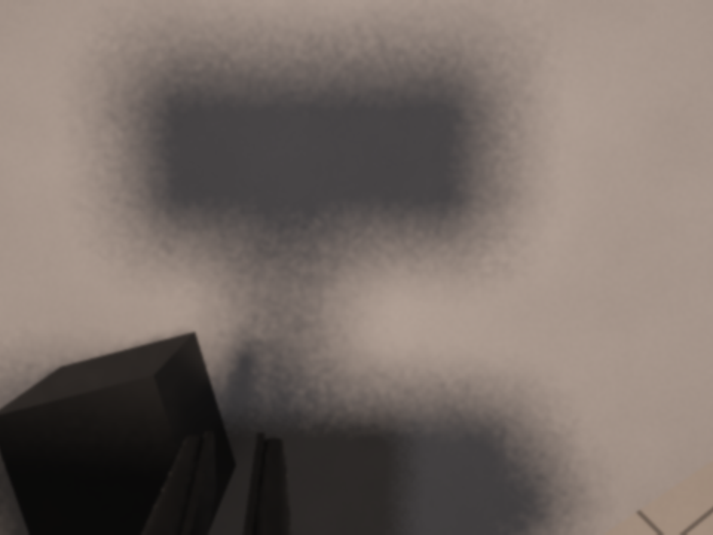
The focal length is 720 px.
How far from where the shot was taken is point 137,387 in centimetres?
11.7

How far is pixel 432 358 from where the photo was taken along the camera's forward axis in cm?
14.6

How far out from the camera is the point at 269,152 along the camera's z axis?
0.459 feet

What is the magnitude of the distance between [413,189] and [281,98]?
3.1 centimetres

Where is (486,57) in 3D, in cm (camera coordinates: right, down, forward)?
(2.4, -3.9, 13.7)

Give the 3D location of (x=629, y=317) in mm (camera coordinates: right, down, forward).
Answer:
(53, 10, 144)

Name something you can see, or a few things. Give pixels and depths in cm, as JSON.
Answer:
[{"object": "cube", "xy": [109, 437], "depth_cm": 11.8}]

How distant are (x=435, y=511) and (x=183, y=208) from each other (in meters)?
0.081

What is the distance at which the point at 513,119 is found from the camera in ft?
0.454

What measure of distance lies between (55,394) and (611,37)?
118 millimetres

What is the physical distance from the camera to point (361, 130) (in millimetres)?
139

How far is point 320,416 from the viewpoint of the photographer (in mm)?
148

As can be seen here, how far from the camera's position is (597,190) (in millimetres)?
140

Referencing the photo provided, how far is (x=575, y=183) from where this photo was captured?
140 millimetres

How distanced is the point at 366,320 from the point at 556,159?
48 mm
